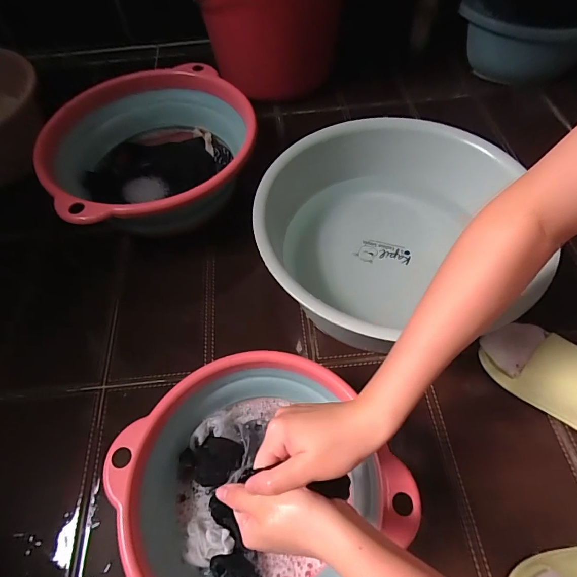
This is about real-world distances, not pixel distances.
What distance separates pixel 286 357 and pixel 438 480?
25.3 centimetres

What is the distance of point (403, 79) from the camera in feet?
3.683

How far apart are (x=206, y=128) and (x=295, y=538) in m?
0.726

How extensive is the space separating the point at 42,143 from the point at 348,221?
0.491m

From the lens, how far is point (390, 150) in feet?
2.036

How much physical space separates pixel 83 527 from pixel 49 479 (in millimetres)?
124

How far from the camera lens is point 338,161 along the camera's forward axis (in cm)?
62.4

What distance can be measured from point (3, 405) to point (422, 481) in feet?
1.917

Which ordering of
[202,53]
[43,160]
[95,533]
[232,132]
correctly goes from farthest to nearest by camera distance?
[202,53], [232,132], [43,160], [95,533]

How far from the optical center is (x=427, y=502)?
1.529 feet

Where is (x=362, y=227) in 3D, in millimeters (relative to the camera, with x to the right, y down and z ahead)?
(125, -103, 633)

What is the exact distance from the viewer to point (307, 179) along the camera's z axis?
633 mm

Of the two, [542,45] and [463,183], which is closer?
[463,183]

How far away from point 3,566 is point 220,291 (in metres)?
0.492

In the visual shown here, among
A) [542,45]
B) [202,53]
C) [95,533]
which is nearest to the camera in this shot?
[95,533]

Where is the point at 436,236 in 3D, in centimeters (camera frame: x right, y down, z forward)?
(24.0, -8.5, 60.7)

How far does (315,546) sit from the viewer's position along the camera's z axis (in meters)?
0.262

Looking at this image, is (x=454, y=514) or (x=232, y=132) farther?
(x=232, y=132)

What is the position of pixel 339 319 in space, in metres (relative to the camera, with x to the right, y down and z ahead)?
(0.058, 0.035, 0.418)

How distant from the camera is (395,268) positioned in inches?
23.68

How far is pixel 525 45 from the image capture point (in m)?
0.805

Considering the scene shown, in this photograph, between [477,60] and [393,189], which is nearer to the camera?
[393,189]

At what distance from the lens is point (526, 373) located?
0.497 m
